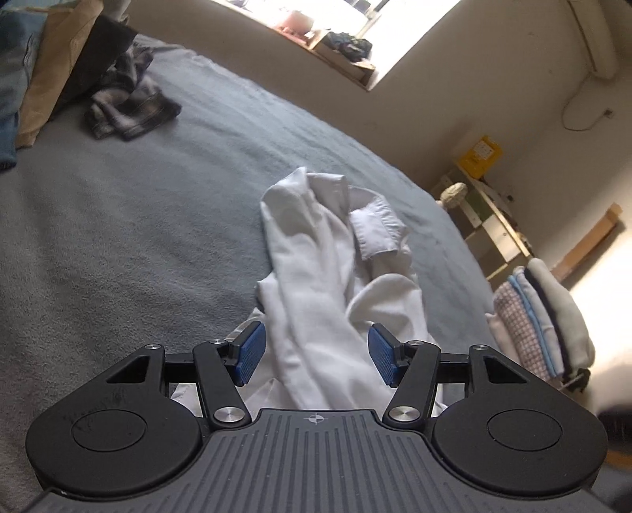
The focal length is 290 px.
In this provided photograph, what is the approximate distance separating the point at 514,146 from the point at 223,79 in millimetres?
1922

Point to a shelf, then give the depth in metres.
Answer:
[486, 213], 1.415 metres

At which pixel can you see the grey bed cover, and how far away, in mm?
(138, 220), 221 mm

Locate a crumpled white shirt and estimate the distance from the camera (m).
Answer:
[316,268], 0.284 m

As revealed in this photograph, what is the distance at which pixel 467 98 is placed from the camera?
137.8 centimetres

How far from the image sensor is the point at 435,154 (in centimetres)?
162.7

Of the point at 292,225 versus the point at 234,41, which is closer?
the point at 292,225

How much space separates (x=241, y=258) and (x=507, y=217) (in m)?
1.680

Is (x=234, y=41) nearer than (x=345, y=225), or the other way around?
(x=345, y=225)

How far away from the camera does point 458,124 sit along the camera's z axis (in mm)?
1495

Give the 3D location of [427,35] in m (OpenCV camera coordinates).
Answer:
(0.549, -1.166, 1.118)

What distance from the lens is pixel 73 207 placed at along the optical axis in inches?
7.07

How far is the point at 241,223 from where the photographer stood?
0.305 metres

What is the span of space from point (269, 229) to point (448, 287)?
444 mm

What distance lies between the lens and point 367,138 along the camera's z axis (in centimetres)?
151.7

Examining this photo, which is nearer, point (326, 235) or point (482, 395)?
point (482, 395)

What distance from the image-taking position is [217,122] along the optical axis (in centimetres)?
41.4

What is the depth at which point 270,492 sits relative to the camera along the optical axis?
39 mm

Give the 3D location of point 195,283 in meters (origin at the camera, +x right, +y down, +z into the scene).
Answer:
(-0.101, 0.018, 0.224)

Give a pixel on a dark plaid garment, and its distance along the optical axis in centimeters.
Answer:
(126,106), 28.4 centimeters

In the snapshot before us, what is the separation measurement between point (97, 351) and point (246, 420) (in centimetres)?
14.7
